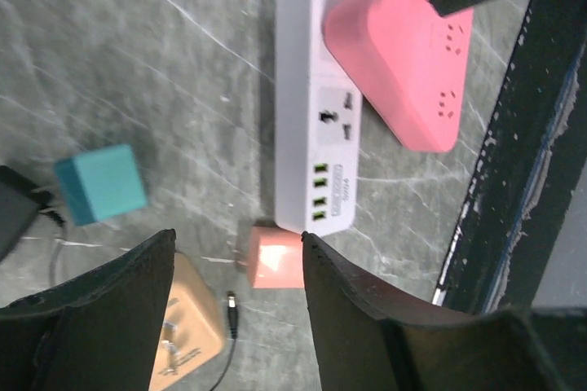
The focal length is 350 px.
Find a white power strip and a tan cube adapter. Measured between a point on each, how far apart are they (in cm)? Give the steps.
White power strip: at (316, 91), depth ≈ 20.9 cm
Tan cube adapter: at (191, 340), depth ≈ 20.8 cm
Offset in the image plane ≈ 16.5 cm
Depth offset = 20.9 - 20.8 = 0.1 cm
Straight-line distance = √(offset in the image plane² + depth offset²) = √(16.5² + 0.1²) = 16.5 cm
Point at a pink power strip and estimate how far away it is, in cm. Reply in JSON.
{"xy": [398, 46], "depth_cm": 19.6}
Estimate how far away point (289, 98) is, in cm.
21.8
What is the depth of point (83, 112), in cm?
22.1
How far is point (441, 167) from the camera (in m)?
0.295
